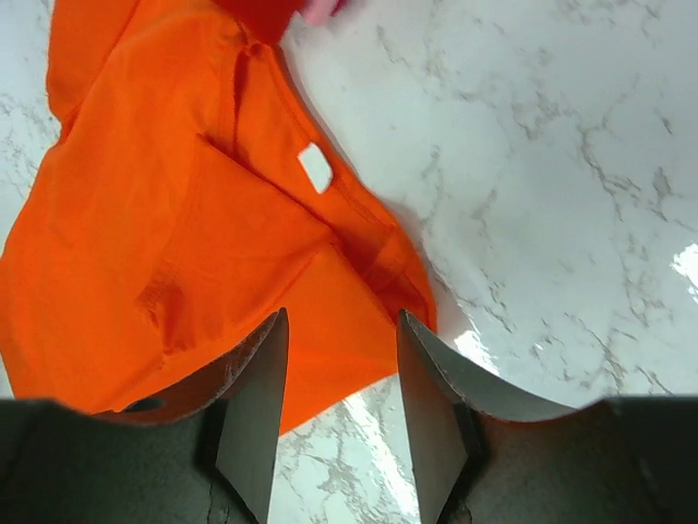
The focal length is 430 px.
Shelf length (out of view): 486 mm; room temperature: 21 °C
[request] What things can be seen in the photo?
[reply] Orange cloth, small white patch, red and pink object, gripper fingers, marbled surface
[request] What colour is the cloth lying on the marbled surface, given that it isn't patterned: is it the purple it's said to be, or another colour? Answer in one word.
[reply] Orange
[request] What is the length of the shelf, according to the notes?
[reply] 486 mm
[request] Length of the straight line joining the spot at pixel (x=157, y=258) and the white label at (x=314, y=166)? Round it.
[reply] 18 cm
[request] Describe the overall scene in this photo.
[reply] A crumpled piece of bright orange fabric, which looks like a garment, lies on a white surface with grey marbling. Two dark gripper fingers reach in from the bottom of the view, and part of a red and pink object shows at the top edge.
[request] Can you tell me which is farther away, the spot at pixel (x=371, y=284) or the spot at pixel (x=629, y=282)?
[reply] The spot at pixel (x=371, y=284)
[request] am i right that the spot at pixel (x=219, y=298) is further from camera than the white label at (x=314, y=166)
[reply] Yes
